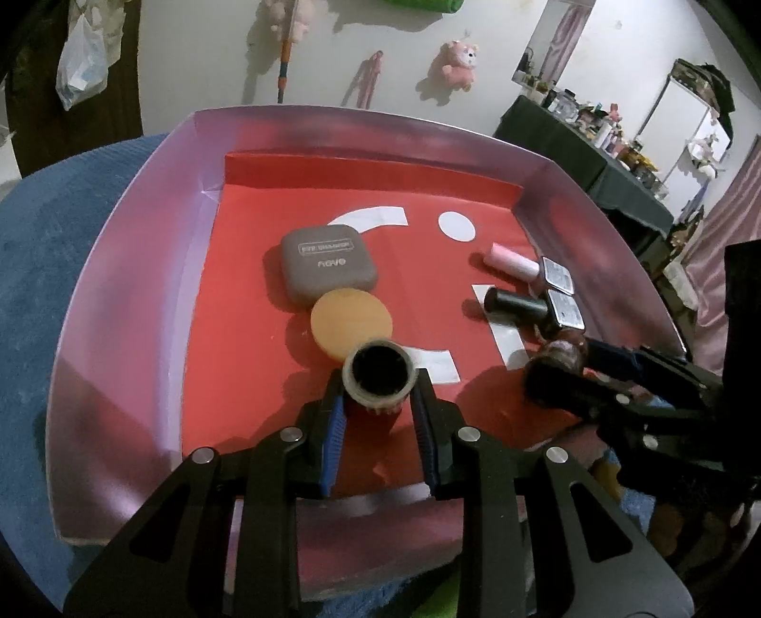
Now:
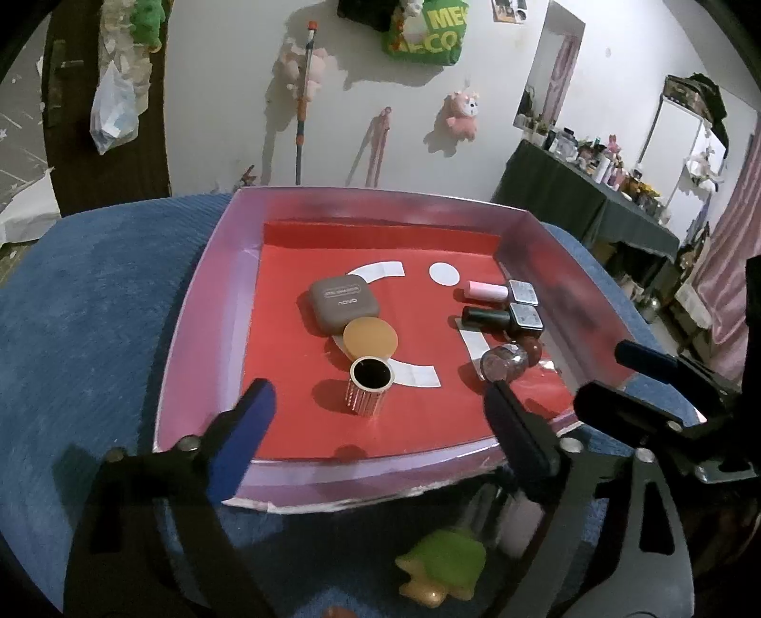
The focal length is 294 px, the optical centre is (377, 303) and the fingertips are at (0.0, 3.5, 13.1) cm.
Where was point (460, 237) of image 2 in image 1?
[474, 182]
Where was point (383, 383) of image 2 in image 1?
[396, 386]
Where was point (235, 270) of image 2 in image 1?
[186, 217]
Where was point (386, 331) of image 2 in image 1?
[374, 310]
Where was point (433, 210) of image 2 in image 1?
[443, 145]
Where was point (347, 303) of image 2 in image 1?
[332, 264]
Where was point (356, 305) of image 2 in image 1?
[343, 269]
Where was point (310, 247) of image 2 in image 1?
[285, 187]
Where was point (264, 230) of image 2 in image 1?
[225, 165]
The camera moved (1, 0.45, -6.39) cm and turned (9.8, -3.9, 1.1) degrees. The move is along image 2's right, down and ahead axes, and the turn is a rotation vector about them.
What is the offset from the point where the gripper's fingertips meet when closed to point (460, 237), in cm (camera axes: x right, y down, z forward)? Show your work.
In image 1: (474, 182)
Lens distortion: too large to triangulate
Depth by eye: about 30.4 cm
Right of the camera: about 9.0 cm
Down from the camera: about -7.1 cm
Offset = (right, down, depth) - fingertips = (9.0, -7.1, 30.4) - (0.0, 3.5, 13.1) = (9.0, -10.6, 17.3) cm
If I closed now, would that point be between the fingertips? no
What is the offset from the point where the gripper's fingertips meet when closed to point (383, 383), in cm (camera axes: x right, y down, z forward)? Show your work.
In image 1: (396, 386)
Lens distortion: small
With the camera's turn undone = (396, 386) rotated by (-9.8, 3.9, -1.1) degrees = (420, 444)
Shift in y = 444 - 383 = 61 px
Pixels from centre = 444 - 303 = 141 px
Depth = (focal length * move down - pixels from centre * move ahead) / shift = (294 * 0.45 - 141 * (-6.39)) / 61 = (132.3 - (-900.99)) / 61 = 1033.29 / 61 = 16.9 cm
Right of the camera = (x - centre x) * depth / focal length = (383 - 377) * 16.9 / 294 = 0.3 cm
Down from the camera = (y - centre y) * depth / focal length = (383 - 303) * 16.9 / 294 = 4.6 cm
Offset = (right, down, depth) - fingertips = (0.3, 4.6, 16.9) - (0.0, 3.5, 13.1) = (0.3, 1.1, 3.8) cm
If I closed now, would that point be between the fingertips? no
